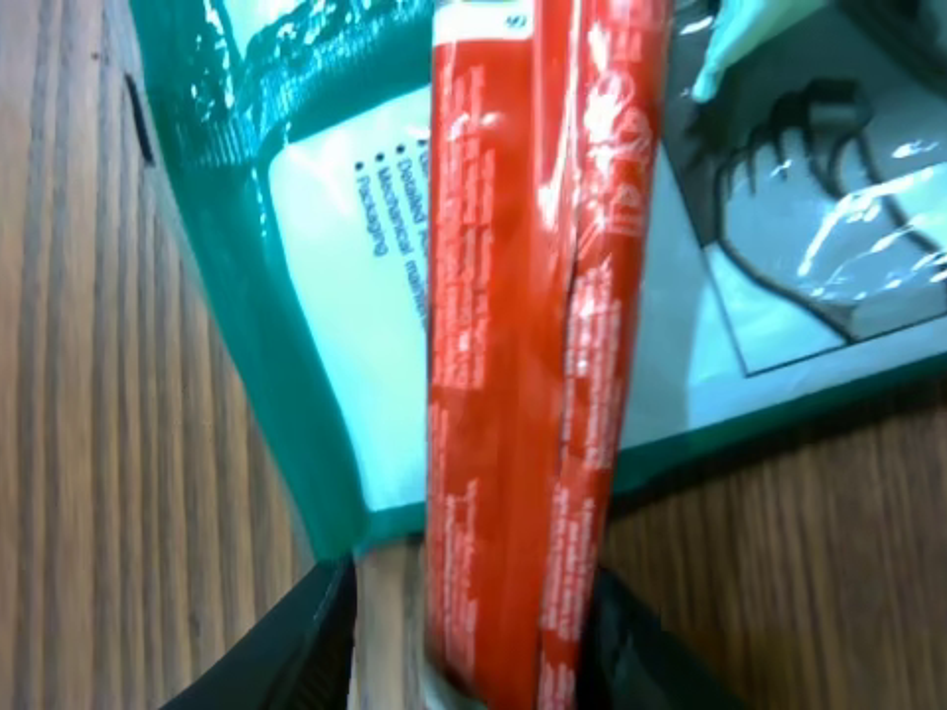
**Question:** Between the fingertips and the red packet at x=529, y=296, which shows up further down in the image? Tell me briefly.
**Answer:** In the image, the fingertips appear further down.

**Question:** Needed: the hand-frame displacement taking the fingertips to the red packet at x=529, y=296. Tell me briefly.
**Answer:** It needs 1 cm to the right, 5 cm up and 0 cm back.

